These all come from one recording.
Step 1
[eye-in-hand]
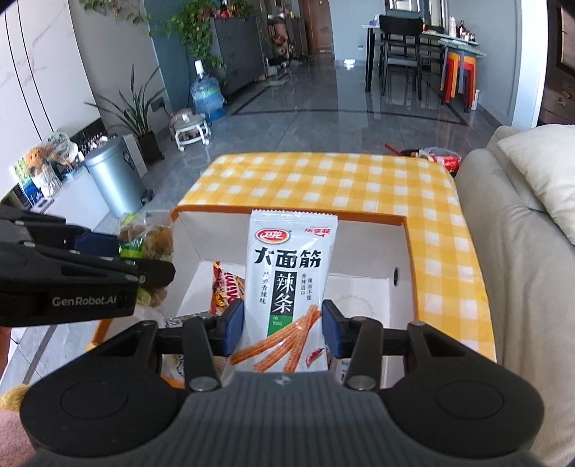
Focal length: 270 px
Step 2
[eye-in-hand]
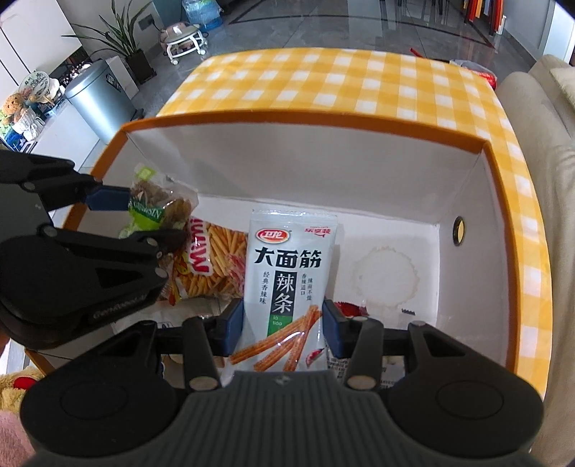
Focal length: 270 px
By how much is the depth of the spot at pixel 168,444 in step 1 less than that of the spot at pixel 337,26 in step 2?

1268 mm

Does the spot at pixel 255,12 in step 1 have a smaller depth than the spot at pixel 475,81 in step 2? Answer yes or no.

no

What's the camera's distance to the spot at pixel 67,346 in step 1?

739 mm

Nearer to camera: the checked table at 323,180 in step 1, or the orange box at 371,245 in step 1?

the orange box

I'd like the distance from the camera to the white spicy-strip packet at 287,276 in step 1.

148 mm

